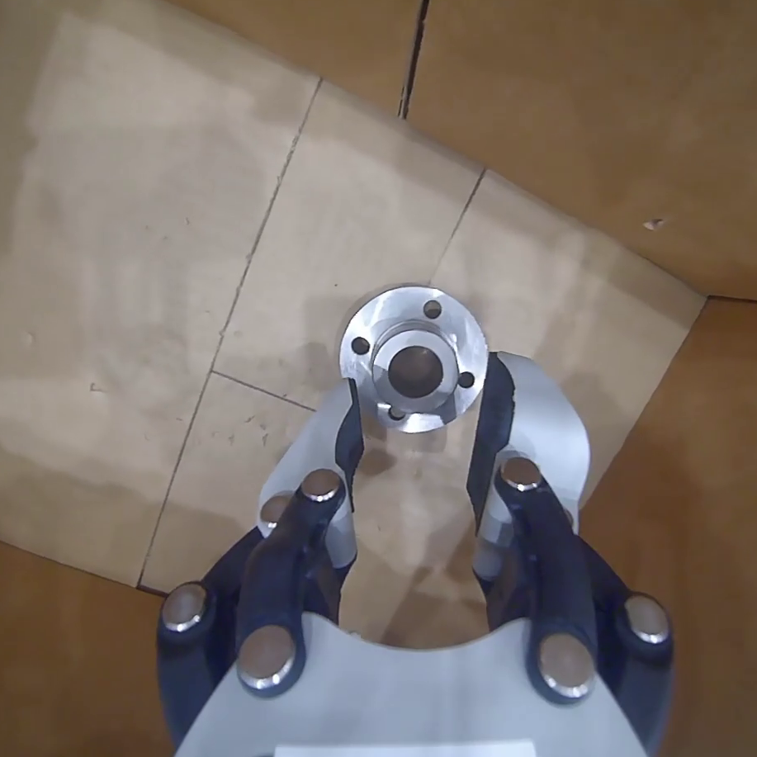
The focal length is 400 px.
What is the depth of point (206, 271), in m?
0.135
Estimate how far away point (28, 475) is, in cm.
14.7
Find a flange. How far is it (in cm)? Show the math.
Location: (413, 366)
Edge pixels: (379, 295), (451, 420)
Size in the image = sqrt((451 - 379)**2 + (420 - 295)**2) = 144 px
True size ~ 5.1 cm
Depth = focal length * true size / size in the image = 400 * 5.1 / 144 = 14.2 cm
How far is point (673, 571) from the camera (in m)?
0.130
